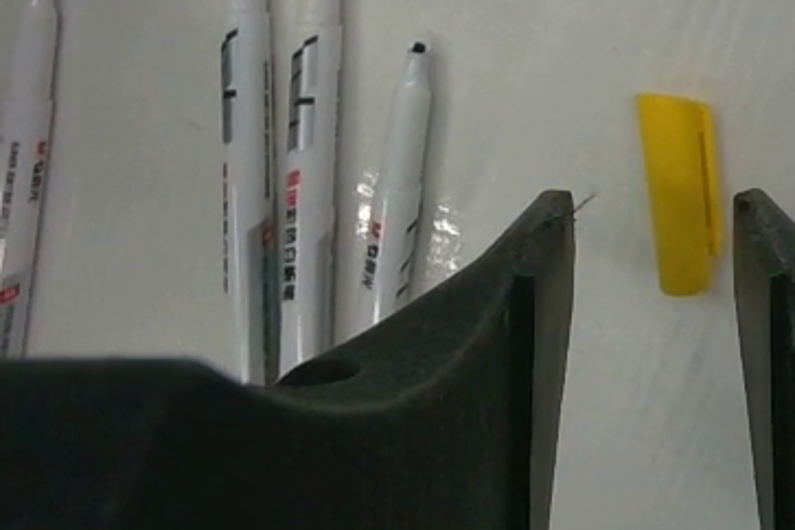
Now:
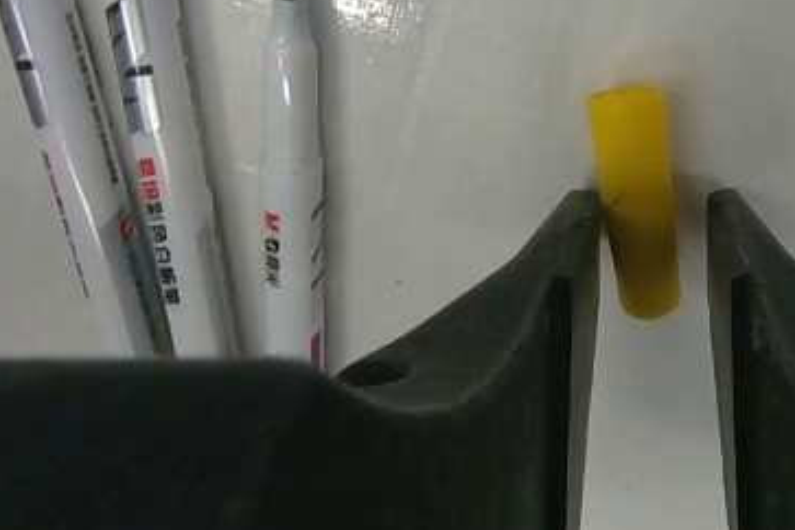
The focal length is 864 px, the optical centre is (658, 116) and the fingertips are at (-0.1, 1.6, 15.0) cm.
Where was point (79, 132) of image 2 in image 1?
[252, 151]
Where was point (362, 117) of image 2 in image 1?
[459, 152]
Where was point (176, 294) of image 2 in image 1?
[292, 291]
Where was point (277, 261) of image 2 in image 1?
[373, 266]
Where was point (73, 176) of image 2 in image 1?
[239, 186]
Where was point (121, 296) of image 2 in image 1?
[250, 292]
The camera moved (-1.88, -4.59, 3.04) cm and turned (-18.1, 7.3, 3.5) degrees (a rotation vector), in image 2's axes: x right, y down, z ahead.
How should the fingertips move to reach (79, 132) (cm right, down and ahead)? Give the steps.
Same point in image 1: (252, 151)
Lens distortion: small
Corrected for the turn = (252, 151) rotated by (18.1, -7.3, -3.5) degrees = (85, -104)
Shift in y = -104 − 132 = -236 px
Pixels from centre = -104 − 116 = -220 px
Depth = (focal length × move down − pixels from centre × move ahead) / shift = (864 × (-4.59) − (-220) × 3.04) / (-236) = (-3965.76 − (-668.8)) / (-236) = -3296.96 / (-236) = 14.0 cm
Right of the camera = (x − centre x) × depth / focal length = (79 − 658) × 14.0 / 864 = -9.4 cm
Down from the camera = (y − centre y) × depth / focal length = (132 − 116) × 14.0 / 864 = 0.3 cm
From the fingertips = (right, down, depth) − fingertips = (-9.4, 0.3, 14.0) − (-0.1, 1.6, 15.0) = (-9.3, -1.3, -1.0) cm
Between the fingers? no
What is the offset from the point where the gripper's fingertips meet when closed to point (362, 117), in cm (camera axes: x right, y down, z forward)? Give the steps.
Same point in image 1: (459, 152)
Lens distortion: small
Corrected for the turn = (459, 152) rotated by (18.1, -7.3, -3.5) degrees = (322, -115)
Shift in y = -115 − 117 = -232 px
Pixels from centre = -115 − 116 = -231 px
Depth = (focal length × move down − pixels from centre × move ahead) / shift = (864 × (-4.59) − (-231) × 3.04) / (-232) = (-3965.76 − (-702.24)) / (-232) = -3263.52 / (-232) = 14.1 cm
Right of the camera = (x − centre x) × depth / focal length = (362 − 658) × 14.1 / 864 = -4.8 cm
Down from the camera = (y − centre y) × depth / focal length = (117 − 116) × 14.1 / 864 = 0.0 cm
From the fingertips = (right, down, depth) − fingertips = (-4.8, 0.0, 14.1) − (-0.1, 1.6, 15.0) = (-4.7, -1.6, -0.9) cm
Between the fingers? maybe
